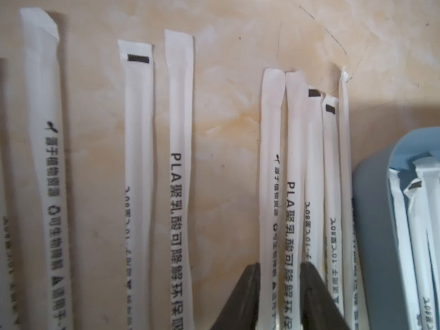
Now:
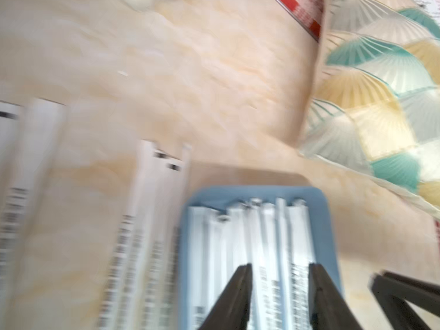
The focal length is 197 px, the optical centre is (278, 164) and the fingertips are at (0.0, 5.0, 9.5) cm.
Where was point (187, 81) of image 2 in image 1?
out of view
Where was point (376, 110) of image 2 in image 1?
out of view
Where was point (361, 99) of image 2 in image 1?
out of view
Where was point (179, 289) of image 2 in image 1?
[367, 285]
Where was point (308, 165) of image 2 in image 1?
out of view
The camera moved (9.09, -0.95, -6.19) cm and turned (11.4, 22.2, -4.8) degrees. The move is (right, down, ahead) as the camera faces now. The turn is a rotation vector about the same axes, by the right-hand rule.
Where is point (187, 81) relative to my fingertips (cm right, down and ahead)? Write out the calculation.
Match in image 1: out of view, so can't triangulate
Depth ≈ 23.8 cm
Right of the camera ≈ -11.1 cm
Down from the camera ≈ -9.4 cm
From the fingertips = (right, down, depth) - fingertips = (-11.1, -9.4, 23.8) - (0.0, 5.0, 9.5) = (-11.1, -14.4, 14.3) cm
Would the fingertips close on that exact spot? no
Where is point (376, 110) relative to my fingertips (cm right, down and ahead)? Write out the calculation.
Match in image 1: out of view, so can't triangulate
Depth ≈ 23.4 cm
Right of the camera ≈ 11.6 cm
Down from the camera ≈ -6.0 cm
From the fingertips = (right, down, depth) - fingertips = (11.6, -6.0, 23.4) - (0.0, 5.0, 9.5) = (11.6, -11.0, 13.9) cm
Would the fingertips close on that exact spot? no
